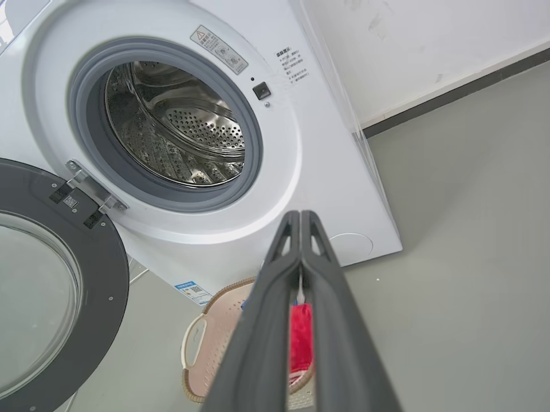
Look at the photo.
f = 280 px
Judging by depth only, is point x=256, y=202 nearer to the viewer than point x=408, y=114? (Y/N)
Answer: Y
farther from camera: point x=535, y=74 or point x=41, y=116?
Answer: Point x=535, y=74
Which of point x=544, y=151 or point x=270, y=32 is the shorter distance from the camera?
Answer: Point x=270, y=32
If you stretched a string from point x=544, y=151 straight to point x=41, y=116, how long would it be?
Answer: Approximately 109.0 cm
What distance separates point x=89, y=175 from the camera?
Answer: Approximately 59.4 cm
